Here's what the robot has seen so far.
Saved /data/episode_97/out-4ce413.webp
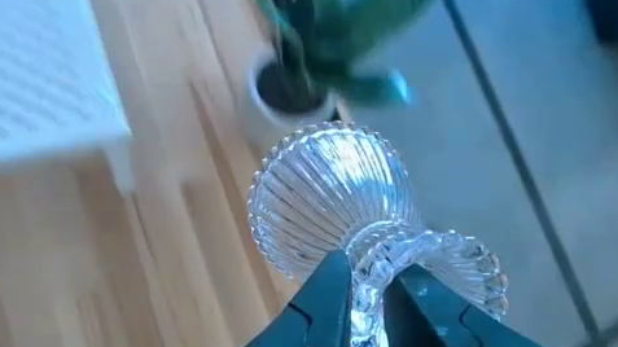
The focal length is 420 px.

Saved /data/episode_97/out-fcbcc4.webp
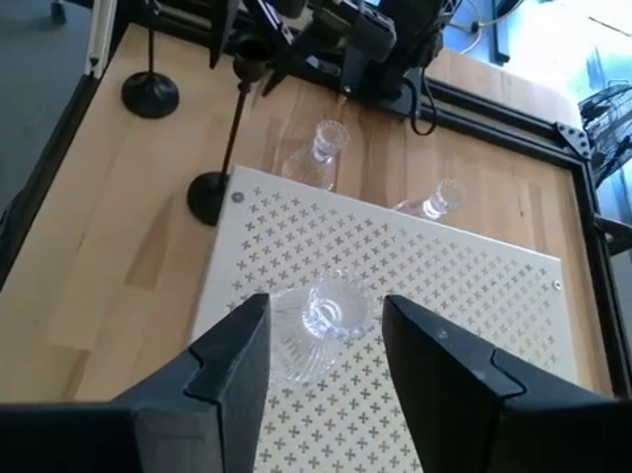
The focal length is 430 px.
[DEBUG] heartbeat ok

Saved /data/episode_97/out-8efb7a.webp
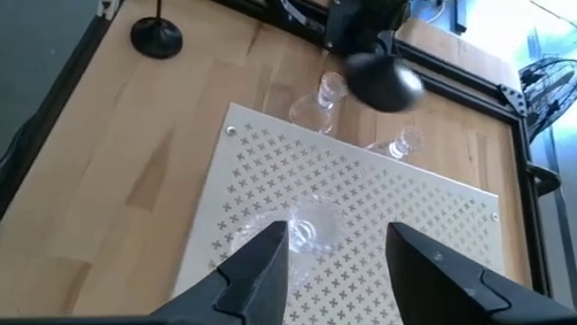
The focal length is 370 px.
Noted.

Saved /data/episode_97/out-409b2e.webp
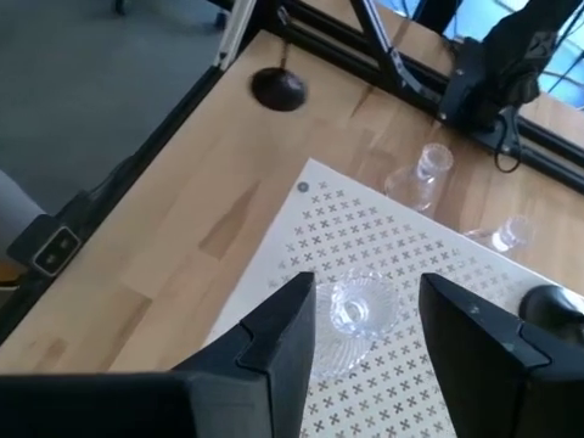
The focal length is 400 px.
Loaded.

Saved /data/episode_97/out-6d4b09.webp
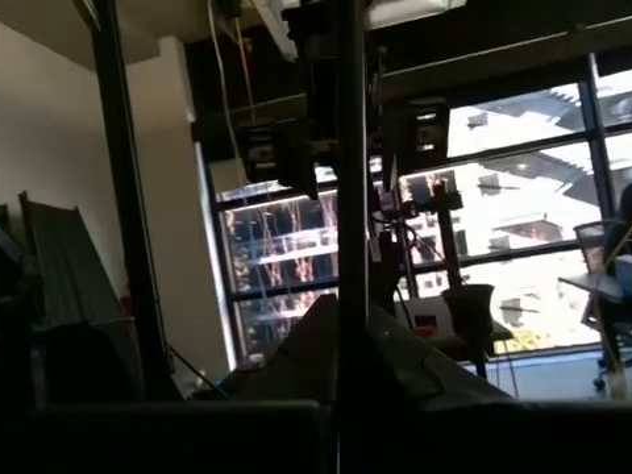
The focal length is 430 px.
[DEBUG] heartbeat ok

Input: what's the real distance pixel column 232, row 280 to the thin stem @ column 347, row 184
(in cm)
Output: Estimated: 379.6 cm.
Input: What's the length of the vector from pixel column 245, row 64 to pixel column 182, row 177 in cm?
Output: That's roughly 114.6 cm.
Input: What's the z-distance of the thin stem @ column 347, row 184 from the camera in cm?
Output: 8.7 cm or so.
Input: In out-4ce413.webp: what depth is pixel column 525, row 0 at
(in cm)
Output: Roughly 220.8 cm.
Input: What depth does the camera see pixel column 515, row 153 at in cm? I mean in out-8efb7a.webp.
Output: 70.0 cm or so.
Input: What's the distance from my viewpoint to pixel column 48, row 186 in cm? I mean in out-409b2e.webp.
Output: Somewhere near 135.2 cm.
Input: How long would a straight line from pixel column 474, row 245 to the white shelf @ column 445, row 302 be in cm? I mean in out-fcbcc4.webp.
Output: About 6.8 cm.
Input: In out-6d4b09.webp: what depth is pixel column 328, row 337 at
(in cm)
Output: About 7.9 cm.
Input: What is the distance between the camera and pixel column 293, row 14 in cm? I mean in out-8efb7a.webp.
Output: It's 60.7 cm away.
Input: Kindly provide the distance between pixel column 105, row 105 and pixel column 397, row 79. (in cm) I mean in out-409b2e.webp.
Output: About 126.0 cm.
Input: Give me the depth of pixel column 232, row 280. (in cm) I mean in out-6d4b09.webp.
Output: Depth: 378.8 cm.
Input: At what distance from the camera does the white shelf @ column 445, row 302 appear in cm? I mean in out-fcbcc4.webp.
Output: Roughly 35.6 cm from the viewpoint.
